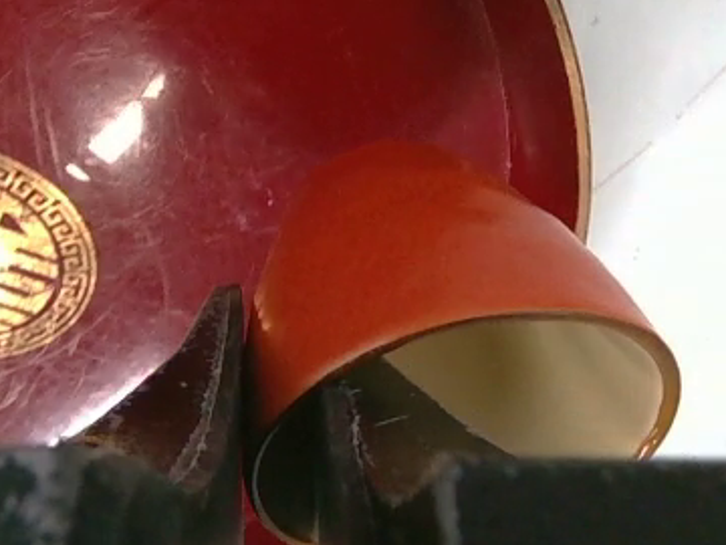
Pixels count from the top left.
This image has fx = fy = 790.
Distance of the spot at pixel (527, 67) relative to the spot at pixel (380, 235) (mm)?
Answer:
64
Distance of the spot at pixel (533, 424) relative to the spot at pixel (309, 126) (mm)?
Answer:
82
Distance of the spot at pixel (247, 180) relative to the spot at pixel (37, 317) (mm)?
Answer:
70
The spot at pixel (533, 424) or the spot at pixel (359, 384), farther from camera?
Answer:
spot at pixel (533, 424)
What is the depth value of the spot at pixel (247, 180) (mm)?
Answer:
186
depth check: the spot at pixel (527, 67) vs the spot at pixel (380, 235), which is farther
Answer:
spot at pixel (527, 67)
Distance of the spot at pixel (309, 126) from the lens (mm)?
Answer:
178
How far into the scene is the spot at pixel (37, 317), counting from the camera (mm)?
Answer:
203
